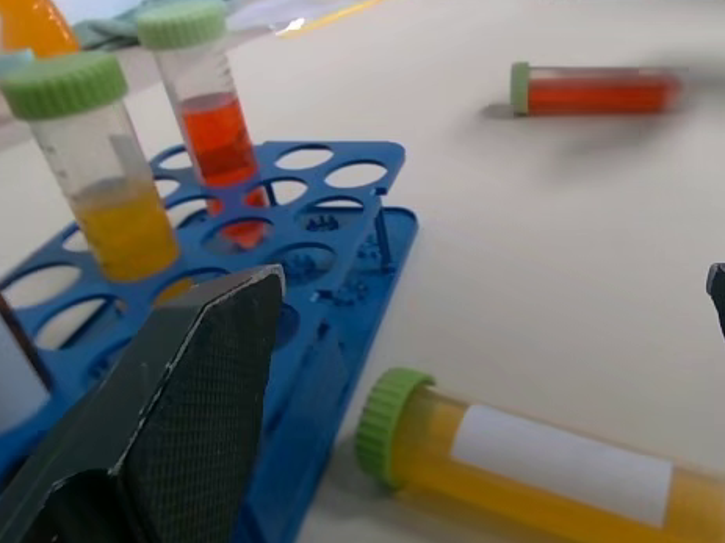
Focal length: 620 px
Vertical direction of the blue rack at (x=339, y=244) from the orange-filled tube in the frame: down
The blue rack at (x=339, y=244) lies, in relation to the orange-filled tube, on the left side of it in the image.
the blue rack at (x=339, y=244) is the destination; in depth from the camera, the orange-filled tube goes closer
